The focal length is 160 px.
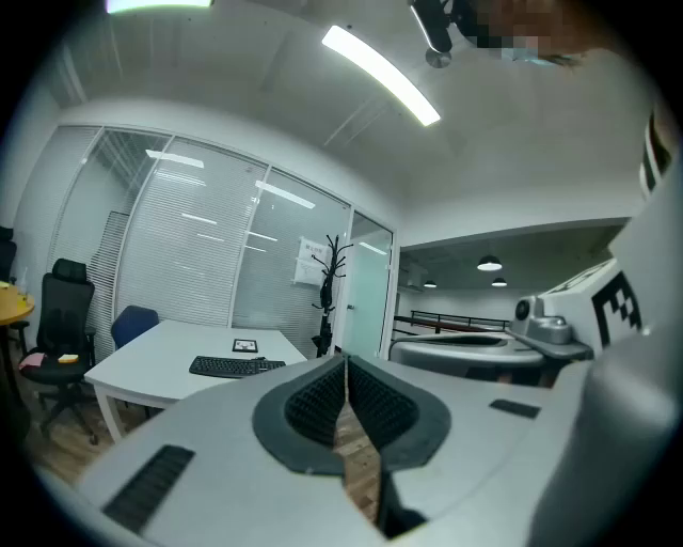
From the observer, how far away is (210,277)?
110.0 centimetres

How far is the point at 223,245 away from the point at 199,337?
762 millimetres

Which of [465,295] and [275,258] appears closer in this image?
[275,258]

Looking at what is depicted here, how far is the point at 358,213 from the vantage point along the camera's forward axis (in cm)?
206.0

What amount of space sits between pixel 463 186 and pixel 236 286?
10.039 feet

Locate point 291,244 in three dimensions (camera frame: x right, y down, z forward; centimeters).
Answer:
(-50.2, -30.3, 153.1)

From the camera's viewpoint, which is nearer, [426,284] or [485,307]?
[485,307]

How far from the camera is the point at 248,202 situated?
1.290 m

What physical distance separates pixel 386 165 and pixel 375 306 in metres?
2.446

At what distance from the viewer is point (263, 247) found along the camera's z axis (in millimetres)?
1373

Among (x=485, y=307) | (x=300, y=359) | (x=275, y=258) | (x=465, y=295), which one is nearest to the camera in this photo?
(x=300, y=359)

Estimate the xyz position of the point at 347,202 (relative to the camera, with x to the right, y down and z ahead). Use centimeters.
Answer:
(6.1, -91.5, 192.5)

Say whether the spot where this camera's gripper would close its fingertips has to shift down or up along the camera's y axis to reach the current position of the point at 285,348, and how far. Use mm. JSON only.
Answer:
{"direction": "down", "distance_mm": 441}

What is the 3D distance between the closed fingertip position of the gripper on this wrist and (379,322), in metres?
2.280

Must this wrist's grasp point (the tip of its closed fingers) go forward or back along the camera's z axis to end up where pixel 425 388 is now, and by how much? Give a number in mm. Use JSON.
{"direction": "back", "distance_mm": 52}

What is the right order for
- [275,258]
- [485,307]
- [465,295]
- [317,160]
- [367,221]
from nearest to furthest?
[275,258], [317,160], [367,221], [485,307], [465,295]

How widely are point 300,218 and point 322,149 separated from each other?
3.532 feet

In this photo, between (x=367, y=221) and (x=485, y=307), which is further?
(x=485, y=307)

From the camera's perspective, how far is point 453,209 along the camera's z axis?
1919mm

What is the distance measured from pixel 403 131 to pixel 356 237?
5.857ft

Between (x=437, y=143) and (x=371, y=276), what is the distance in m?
2.333

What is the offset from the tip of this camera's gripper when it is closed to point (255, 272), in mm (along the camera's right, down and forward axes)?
(-783, -68, 1216)

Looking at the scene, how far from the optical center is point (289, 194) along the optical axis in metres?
1.528

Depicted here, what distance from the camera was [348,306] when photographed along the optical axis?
2.208 metres

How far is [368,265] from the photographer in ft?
7.351

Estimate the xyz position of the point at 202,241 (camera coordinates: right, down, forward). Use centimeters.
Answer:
(-116.0, -27.1, 106.3)

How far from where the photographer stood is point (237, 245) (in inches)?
48.72
